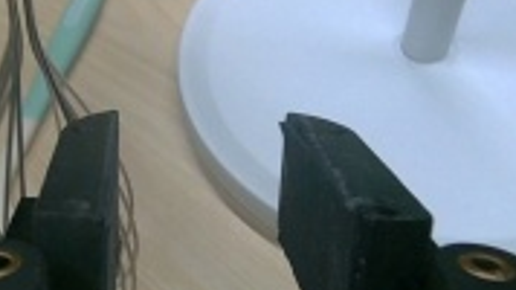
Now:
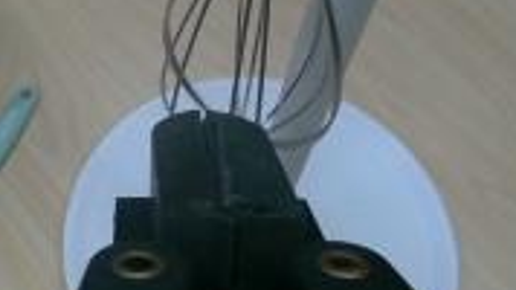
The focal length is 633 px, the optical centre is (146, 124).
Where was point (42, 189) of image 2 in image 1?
[136, 66]
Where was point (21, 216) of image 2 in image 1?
[118, 95]
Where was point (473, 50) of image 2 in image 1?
out of view
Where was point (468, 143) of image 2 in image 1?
out of view
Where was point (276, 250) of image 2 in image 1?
on the gripper
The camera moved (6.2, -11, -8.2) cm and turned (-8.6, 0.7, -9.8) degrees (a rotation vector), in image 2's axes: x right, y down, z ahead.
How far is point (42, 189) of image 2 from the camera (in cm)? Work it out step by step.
In image 1: (136, 66)
Lens distortion: small
Corrected for the turn = (136, 66) rotated by (8.6, -0.7, 9.8) degrees = (146, -33)
Disparity in y = -33 − 189 = -222 px
Pixels from centre = -33 − 124 = -157 px
Depth = (focal length × move down − pixels from centre × move ahead) / disparity = (633 × (-11) − (-157) × (-8.2)) / (-222) = (-6963 − 1287.4) / (-222) = -8250.4 / (-222) = 37.2 cm
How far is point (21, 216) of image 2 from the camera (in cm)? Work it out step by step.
In image 1: (118, 95)
Lens distortion: small
Corrected for the turn = (118, 95) rotated by (8.6, -0.7, 9.8) degrees = (123, -6)
Disparity in y = -6 − 216 = -222 px
Pixels from centre = -6 − 124 = -130 px
Depth = (focal length × move down − pixels from centre × move ahead) / disparity = (633 × (-11) − (-130) × (-8.2)) / (-222) = (-6963 − 1066) / (-222) = -8029 / (-222) = 36.2 cm
